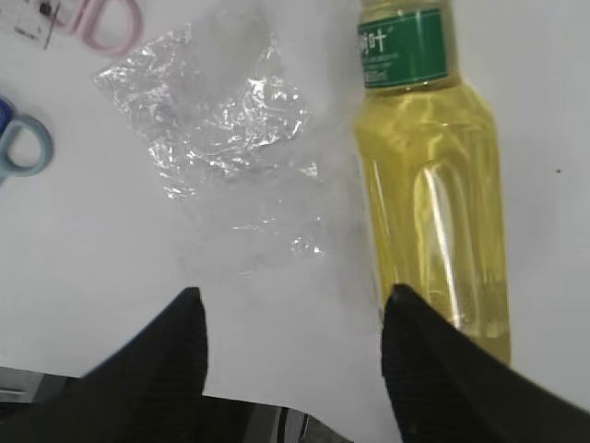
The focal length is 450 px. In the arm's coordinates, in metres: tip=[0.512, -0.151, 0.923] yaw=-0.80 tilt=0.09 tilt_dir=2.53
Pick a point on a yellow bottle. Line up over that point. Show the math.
Yellow bottle: pixel (425, 129)
Spot straight below the gripper: (309, 142)
Error right in the image ≈ 0.049 m
Error up in the image ≈ 0.023 m
Image right, in the arm's axes = (cos(yaw), sin(yaw)) = (cos(-0.80), sin(-0.80)) = (0.697, -0.717)
Image up, in the arm's axes = (-sin(yaw), cos(yaw)) = (0.717, 0.697)
Move = error right × image right + error up × image up = 0.049 × (0.697, -0.717) + 0.023 × (0.717, 0.697) = (0.051, -0.019) m
New position = tip + move = (0.512, -0.151) + (0.051, -0.019) = (0.563, -0.170) m
Distance to move = √(0.051² + (-0.019)²) = 0.054 m
Lined up before the move (within 0.02 m)? 0.054 ≥ 0.02, so no
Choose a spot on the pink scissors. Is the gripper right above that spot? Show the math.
Pink scissors: pixel (83, 22)
Spot straight below the gripper: (309, 142)
Error right in the image ≈ -0.115 m
Error up in the image ≈ 0.058 m
Image right, in the arm's axes = (cos(yaw), sin(yaw)) = (cos(-0.80), sin(-0.80)) = (0.697, -0.717)
Image up, in the arm's axes = (-sin(yaw), cos(yaw)) = (0.717, 0.697)
Move = error right × image right + error up × image up = -0.115 × (0.697, -0.717) + 0.058 × (0.717, 0.697) = (-0.039, 0.123) m
New position = tip + move = (0.512, -0.151) + (-0.039, 0.123) = (0.473, -0.028) m
Distance to move = √((-0.039)² + 0.123²) = 0.129 m
Lined up (within 0.02 m)? 0.129 ≥ 0.02, so no
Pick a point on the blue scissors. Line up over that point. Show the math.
Blue scissors: pixel (11, 124)
Spot straight below the gripper: (309, 142)
Error right in the image ≈ -0.161 m
Error up in the image ≈ 0.007 m
Image right, in the arm's axes = (cos(yaw), sin(yaw)) = (cos(-0.80), sin(-0.80)) = (0.697, -0.717)
Image up, in the arm's axes = (-sin(yaw), cos(yaw)) = (0.717, 0.697)
Move = error right × image right + error up × image up = -0.161 × (0.697, -0.717) + 0.007 × (0.717, 0.697) = (-0.107, 0.120) m
New position = tip + move = (0.512, -0.151) + (-0.107, 0.120) = (0.405, -0.031) m
Distance to move = √((-0.107)² + 0.120²) = 0.161 m
Lined up before the move (within 0.02 m)? 0.161 ≥ 0.02, so no
